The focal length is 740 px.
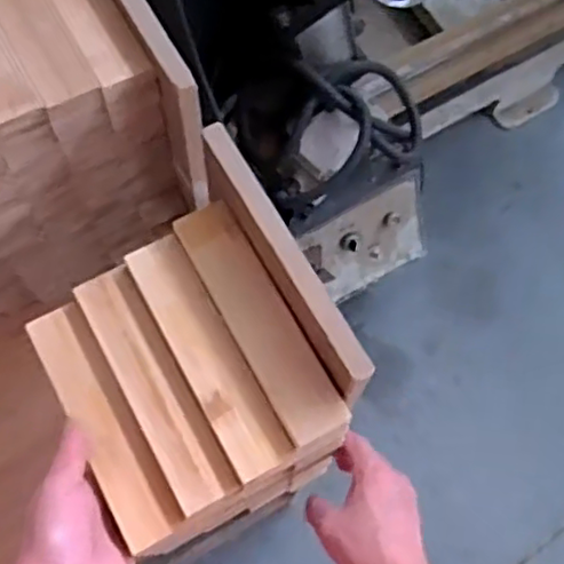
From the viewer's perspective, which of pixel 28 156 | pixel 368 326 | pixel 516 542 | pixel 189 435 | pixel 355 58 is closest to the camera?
pixel 189 435

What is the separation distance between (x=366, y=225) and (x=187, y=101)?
75.3 centimetres

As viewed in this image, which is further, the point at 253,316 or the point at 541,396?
the point at 541,396

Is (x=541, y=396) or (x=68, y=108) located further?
(x=541, y=396)

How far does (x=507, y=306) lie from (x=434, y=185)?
0.294 meters

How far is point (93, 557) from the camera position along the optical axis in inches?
18.44

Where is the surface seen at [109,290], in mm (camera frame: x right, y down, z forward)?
(-124, 6, 539)

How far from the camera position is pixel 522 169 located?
1.565 metres

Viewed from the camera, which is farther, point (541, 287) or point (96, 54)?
point (541, 287)

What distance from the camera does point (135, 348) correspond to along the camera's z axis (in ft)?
1.735

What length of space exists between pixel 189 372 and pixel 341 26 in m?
0.736

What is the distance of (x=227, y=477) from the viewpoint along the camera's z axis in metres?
0.492

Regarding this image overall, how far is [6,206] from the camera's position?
23.69 inches

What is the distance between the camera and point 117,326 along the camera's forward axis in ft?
1.751

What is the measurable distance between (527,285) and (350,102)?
61.8 centimetres

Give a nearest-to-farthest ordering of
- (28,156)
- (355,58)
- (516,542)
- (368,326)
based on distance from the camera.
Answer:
1. (28,156)
2. (355,58)
3. (516,542)
4. (368,326)

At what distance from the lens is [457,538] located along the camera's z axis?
1.344 m

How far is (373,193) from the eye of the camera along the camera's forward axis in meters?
1.223

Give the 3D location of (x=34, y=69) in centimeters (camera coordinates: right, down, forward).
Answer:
(-17.7, -15.2, 54.1)

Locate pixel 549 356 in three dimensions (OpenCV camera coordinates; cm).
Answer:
(52.2, 14.5, 141.6)

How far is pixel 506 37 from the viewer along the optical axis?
4.615 feet

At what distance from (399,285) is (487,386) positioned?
0.260 meters

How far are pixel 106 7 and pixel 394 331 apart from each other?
1.002 m
